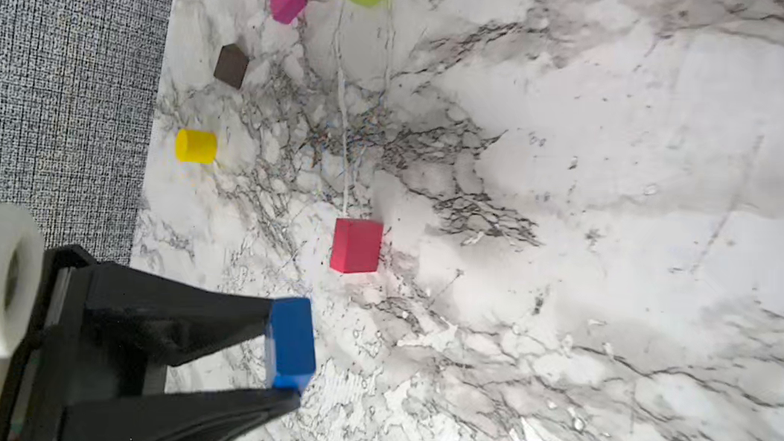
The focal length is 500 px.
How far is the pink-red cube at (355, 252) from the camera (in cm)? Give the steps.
Real size: about 3.2 cm
Edges: (353, 273), (360, 219)
Size in the image = sqrt((360 - 353)^2 + (273 - 219)^2) = 54 px
Depth = focal length * real size / size in the image = 500 * 3.2 / 54 = 29.6 cm
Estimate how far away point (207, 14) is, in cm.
54.0
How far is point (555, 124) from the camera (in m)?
0.243
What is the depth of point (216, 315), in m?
0.204
